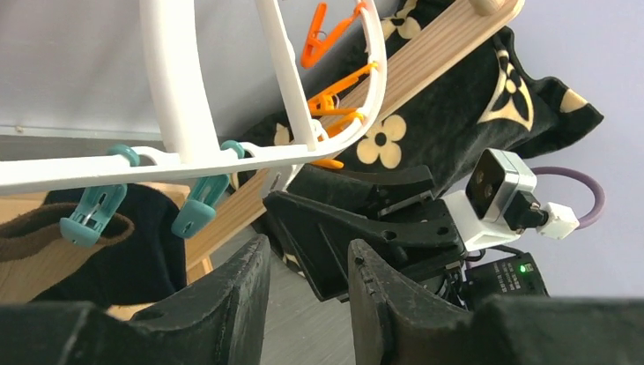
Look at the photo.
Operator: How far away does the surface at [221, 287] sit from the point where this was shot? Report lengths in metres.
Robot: About 0.089 m from the camera.
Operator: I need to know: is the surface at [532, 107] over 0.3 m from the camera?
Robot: Yep
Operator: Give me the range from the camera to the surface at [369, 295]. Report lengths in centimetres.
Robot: Depth: 8.5 cm.
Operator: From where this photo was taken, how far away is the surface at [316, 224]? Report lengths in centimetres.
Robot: Looks like 23.9 cm.
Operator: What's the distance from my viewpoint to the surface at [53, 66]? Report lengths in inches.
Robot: It's about 19.7 in away.
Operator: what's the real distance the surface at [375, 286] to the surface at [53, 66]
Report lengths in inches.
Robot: Straight line: 22.9 in.
